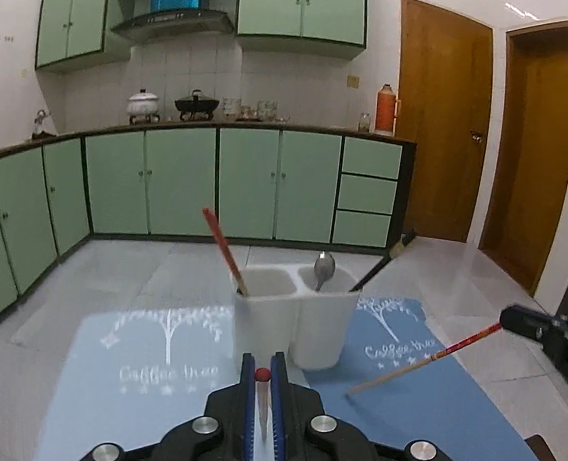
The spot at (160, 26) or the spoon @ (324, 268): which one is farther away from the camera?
the spot at (160, 26)
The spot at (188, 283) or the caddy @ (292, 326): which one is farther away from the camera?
the spot at (188, 283)
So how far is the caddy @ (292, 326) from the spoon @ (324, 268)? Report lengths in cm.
Around 9.1 cm, point to point.
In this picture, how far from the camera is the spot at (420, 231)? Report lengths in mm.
Around 2615 mm.
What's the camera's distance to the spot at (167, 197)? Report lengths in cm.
Looks like 194.4 cm.
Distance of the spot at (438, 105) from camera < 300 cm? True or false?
True.
